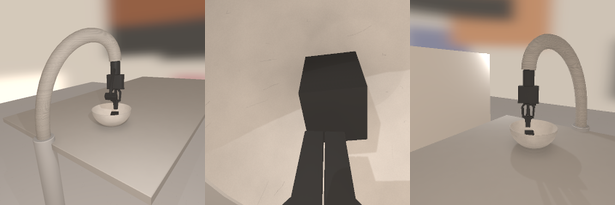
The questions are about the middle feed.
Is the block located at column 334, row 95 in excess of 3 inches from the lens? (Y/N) Y.
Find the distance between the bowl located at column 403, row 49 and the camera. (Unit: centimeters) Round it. 15 centimeters, roughly.
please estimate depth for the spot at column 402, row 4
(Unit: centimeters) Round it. The camera is 13 centimeters from the spot at column 402, row 4.
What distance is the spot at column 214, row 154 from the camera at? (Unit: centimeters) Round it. Close to 13 centimeters.
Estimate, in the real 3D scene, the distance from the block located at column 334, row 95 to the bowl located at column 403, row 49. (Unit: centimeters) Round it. Straight line: 7 centimeters.
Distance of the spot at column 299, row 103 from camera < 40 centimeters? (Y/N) Y.
